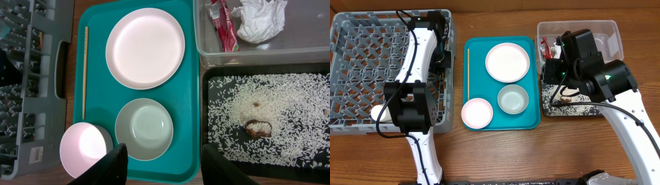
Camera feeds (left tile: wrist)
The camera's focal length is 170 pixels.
* **EE-frame delta to the plate at (145,47):** 1.7 inches left, 0.2 inches up, 12.7 inches forward
* **measured fingertip distance to the teal tray at (192,102):** 10.3 inches
* **vertical error from the gripper axis to the wrapper at (222,28), wrist view:** 1.9 inches up
* **the rice at (279,98) ahead of fingertips along the approach axis:** 8.1 inches
* **TCP to the wrapper at (222,28) along tool axis:** 11.2 inches
* **forward gripper travel left to the black tray at (204,102):** 9.0 inches
* **sideways offset of the wrapper at (222,28) from fingertips:** 4.5 inches right
